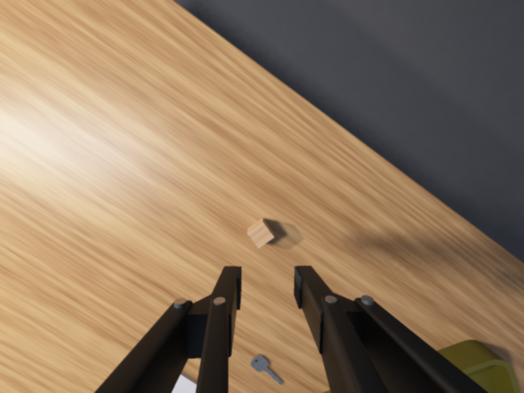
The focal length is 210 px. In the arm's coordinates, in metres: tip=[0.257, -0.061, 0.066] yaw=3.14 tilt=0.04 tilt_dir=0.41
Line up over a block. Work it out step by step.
Block: at (260, 233)
Going straight down, the gripper lands at: (264, 227)
Gap right in the picture ≈ -0.004 m
Gap up in the picture ≈ -0.007 m
Picture right, in the arm's axes = (cos(yaw), sin(yaw)) = (cos(3.14), sin(3.14)) = (-1.000, 0.002)
Picture up, in the arm's axes = (-sin(yaw), cos(yaw)) = (-0.002, -1.000)
Move = gap right · picture right + gap up · picture up = -0.004 · (-1.000, 0.002) + (-0.007) · (-0.002, -1.000) = (0.004, 0.007) m
Goal = tip + move = (0.257, -0.061) + (0.004, 0.007) = (0.261, -0.054) m
Distance to move = √(0.004² + 0.007²) = 0.008 m
Lined up to begin with (within 0.02 m)? 0.008 < 0.02, so yes
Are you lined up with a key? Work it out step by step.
Key: at (263, 366)
Going straight down, the gripper lands at: (264, 227)
Gap right in the picture ≈ 0.002 m
Gap up in the picture ≈ -0.198 m
Picture right, in the arm's axes = (cos(yaw), sin(yaw)) = (cos(3.14), sin(3.14)) = (-1.000, 0.002)
Picture up, in the arm's axes = (-sin(yaw), cos(yaw)) = (-0.002, -1.000)
Move = gap right · picture right + gap up · picture up = 0.002 · (-1.000, 0.002) + (-0.198) · (-0.002, -1.000) = (-0.002, 0.198) m
Goal = tip + move = (0.257, -0.061) + (-0.002, 0.198) = (0.255, 0.137) m
Distance to move = √((-0.002)² + 0.198²) = 0.198 m
Lined up (within 0.02 m)? 0.198 ≥ 0.02, so no
